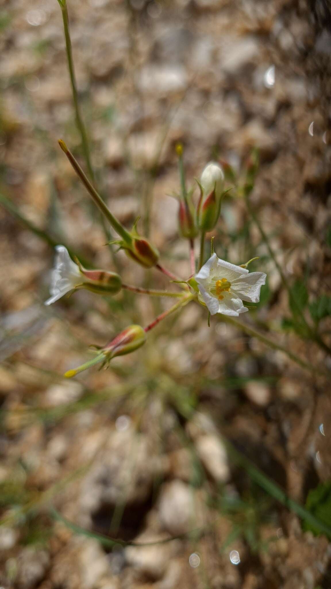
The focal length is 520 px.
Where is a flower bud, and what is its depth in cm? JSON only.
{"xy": [115, 348], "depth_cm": 10.3}
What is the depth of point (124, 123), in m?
0.223
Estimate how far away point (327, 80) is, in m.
0.132
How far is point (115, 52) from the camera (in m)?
0.233
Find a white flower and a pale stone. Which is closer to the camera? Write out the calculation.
White flower: at (228, 286), depth ~ 10.6 cm
Pale stone: at (213, 457), depth ~ 16.7 cm
Comparison: 10.6 < 16.7
Answer: white flower
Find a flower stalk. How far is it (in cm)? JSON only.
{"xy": [273, 345], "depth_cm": 11.8}
